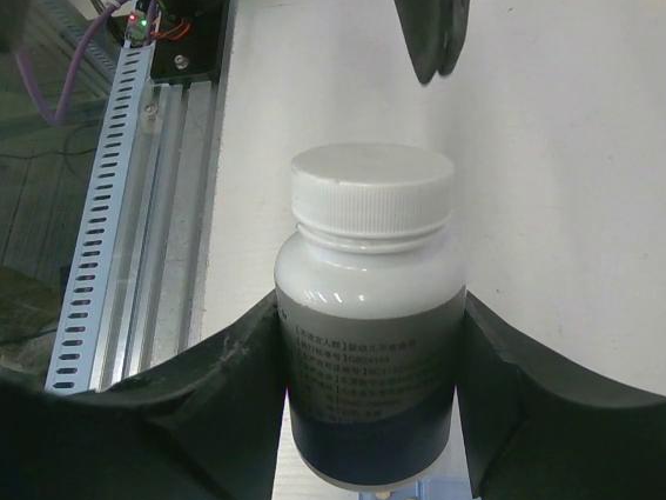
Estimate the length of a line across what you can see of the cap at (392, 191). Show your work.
Actual size ≈ 3.5 cm
Endpoints: (293, 191), (450, 191)
Size in the image = 450 − 293 = 157 px
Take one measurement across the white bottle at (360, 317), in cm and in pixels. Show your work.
Actual size ≈ 4.6 cm
Endpoints: (280, 317), (462, 317)
Size in the image = 462 − 280 = 182 px
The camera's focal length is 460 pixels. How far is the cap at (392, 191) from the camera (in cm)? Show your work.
Distance from the camera = focal length × actual size / size in the image = 460 × 3.5 / 157 = 10.3 cm
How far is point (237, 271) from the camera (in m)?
0.37
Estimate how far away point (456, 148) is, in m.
0.38
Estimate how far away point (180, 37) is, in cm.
45.8
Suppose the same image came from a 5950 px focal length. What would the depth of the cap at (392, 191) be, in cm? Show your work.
Distance from the camera = focal length × actual size / size in the image = 5950 × 3.5 / 157 = 132.6 cm
